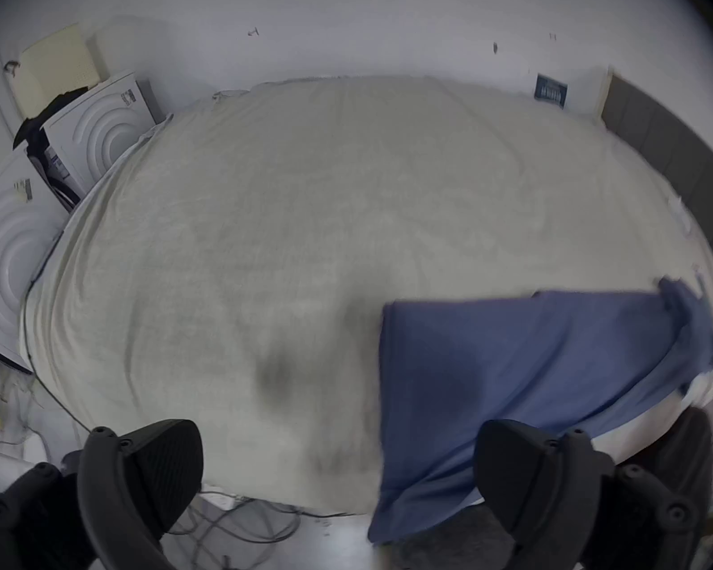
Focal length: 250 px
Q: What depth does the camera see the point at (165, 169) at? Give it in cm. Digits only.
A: 41.1
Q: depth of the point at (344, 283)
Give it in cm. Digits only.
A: 23.8
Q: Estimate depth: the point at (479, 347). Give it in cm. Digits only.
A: 19.6
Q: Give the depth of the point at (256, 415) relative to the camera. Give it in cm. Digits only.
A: 17.7
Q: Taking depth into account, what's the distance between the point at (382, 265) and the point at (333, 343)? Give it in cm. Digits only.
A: 9.0
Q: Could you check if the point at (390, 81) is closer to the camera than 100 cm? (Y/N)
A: Y
